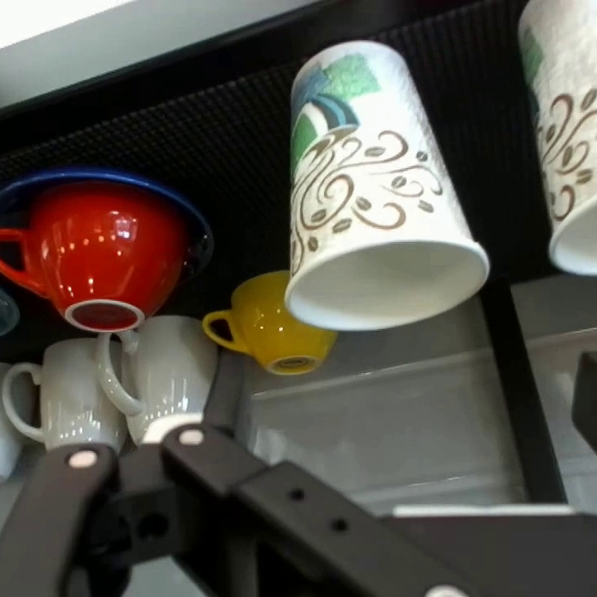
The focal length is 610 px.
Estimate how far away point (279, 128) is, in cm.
32.4
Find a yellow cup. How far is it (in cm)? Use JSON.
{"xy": [288, 345], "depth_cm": 46.9}
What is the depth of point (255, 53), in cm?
28.1
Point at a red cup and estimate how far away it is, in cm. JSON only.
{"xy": [104, 239], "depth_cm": 33.3}
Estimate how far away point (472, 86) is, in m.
0.312
